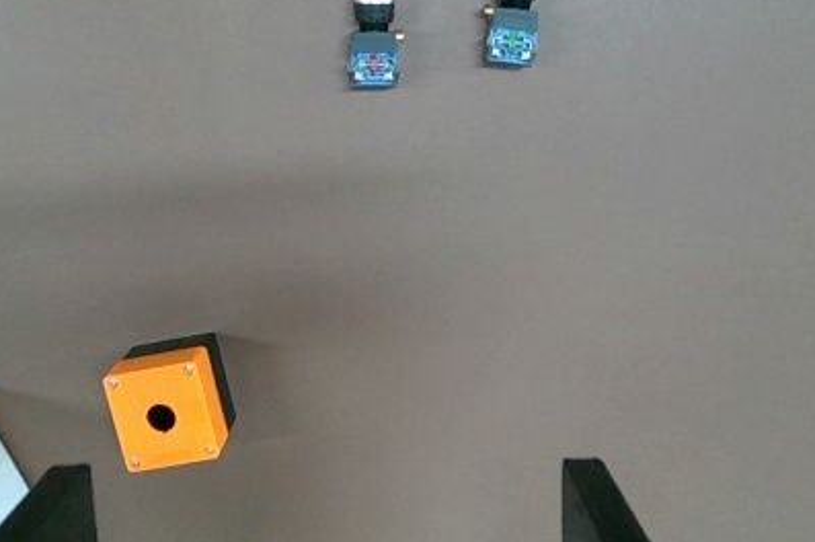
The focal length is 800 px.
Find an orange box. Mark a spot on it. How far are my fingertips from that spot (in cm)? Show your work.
Where the fingertips would meet: at (328, 475), depth ≈ 16.4 cm
Orange box: at (167, 393), depth ≈ 58.0 cm
Forward = object depth - fingertip depth = 58.0 - 16.4 = 41.6 cm
Right of the fingertips ≈ -14.5 cm
Down from the fingertips ≈ 9.2 cm
Total distance = sqrt(forward^2 + right^2 + down^2) = sqrt(41.6^2 + (-14.5)^2 + 9.2^2) = 45.0 cm
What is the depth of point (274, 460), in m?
0.655
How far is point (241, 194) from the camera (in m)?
0.618
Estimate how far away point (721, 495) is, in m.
0.647
